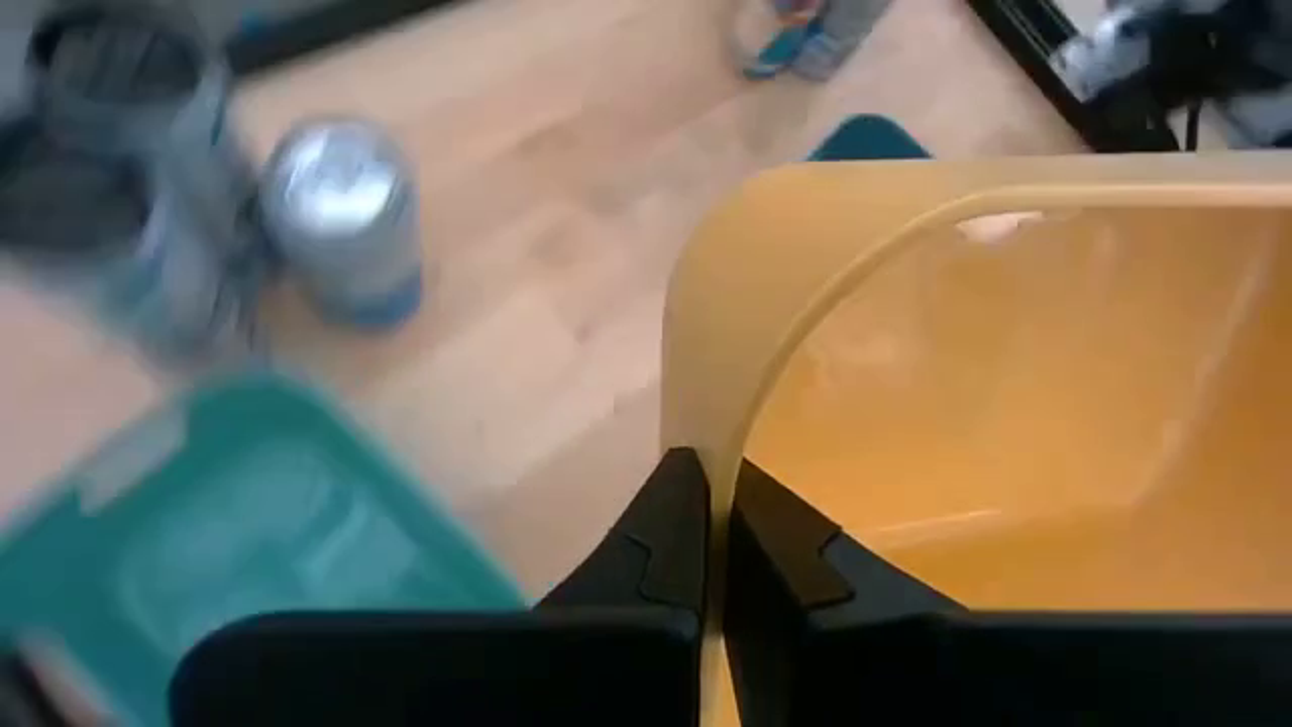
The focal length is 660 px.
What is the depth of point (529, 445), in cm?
39.3
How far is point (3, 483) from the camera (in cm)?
31.8
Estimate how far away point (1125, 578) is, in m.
0.192
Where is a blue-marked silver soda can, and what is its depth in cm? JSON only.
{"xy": [338, 192], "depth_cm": 27.8}
